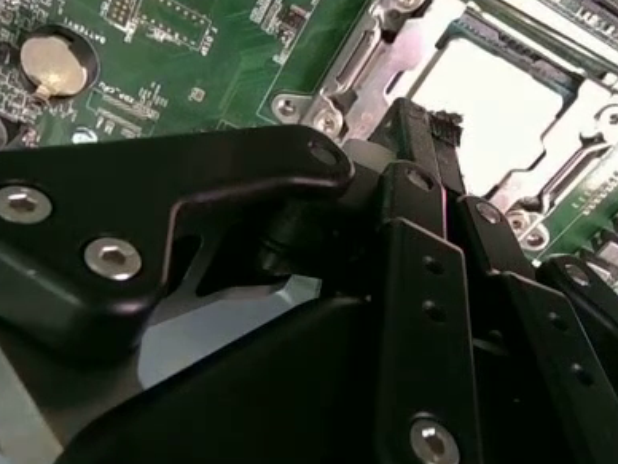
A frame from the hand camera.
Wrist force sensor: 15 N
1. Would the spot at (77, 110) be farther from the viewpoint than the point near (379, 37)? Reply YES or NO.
YES
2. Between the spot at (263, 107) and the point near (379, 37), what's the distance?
About 1.8 inches
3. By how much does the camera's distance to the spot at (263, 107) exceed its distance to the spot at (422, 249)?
About 3.9 inches
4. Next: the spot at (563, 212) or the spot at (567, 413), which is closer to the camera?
The spot at (567, 413)
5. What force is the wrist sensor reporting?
The wrist sensor is reporting a force of 15 N.
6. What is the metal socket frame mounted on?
The green circuit board
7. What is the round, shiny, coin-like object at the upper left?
A coin cell battery
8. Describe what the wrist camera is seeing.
A black mechanical robot hand with jointed fingers and metal screws fills most of the view. Behind it is a green circuit board with a round coin battery at the upper left and a metal-framed processor socket at the upper right. One finger reaches toward the bright area inside the socket frame.
